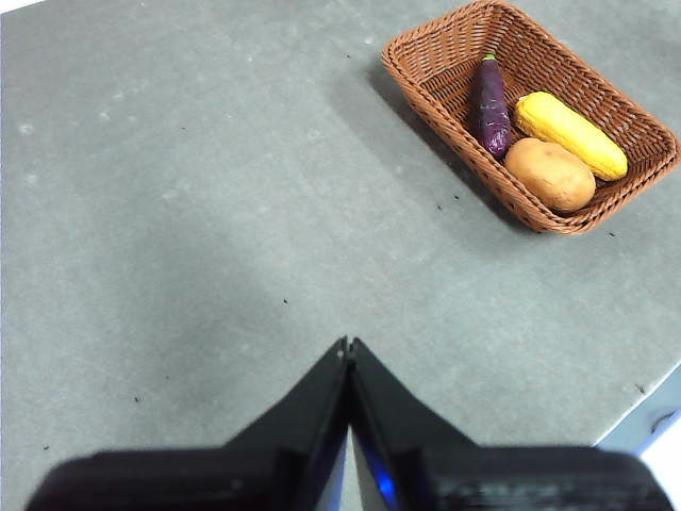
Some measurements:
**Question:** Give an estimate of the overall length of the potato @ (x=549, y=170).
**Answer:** 91 mm

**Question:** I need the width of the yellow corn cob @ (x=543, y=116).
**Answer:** 39 mm

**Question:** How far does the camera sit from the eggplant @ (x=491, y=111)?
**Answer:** 517 mm

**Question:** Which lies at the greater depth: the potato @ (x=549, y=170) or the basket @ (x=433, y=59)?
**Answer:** the basket

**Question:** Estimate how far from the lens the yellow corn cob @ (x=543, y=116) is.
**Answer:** 513 mm

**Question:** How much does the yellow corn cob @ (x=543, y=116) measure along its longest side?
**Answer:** 131 mm

